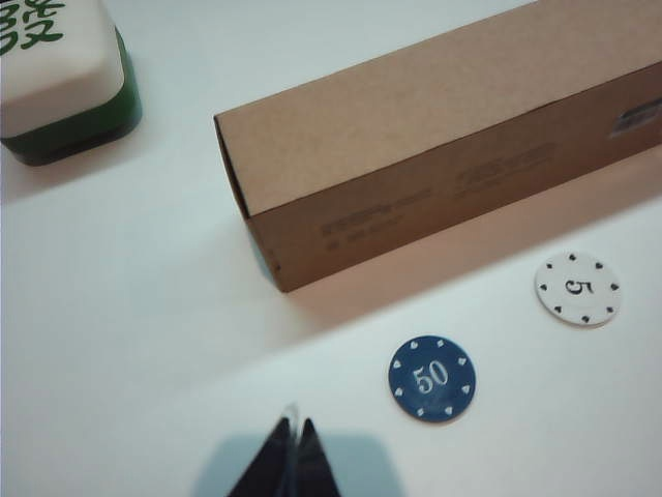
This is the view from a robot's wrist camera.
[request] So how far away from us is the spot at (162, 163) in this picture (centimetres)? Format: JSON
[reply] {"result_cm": 29.5}
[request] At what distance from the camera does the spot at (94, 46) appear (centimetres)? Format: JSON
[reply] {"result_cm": 27.2}
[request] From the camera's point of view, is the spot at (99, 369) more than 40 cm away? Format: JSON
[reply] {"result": false}
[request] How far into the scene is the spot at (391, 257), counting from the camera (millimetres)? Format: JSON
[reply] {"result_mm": 246}
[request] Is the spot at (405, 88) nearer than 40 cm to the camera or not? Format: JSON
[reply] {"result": true}
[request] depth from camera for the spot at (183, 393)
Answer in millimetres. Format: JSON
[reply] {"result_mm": 221}
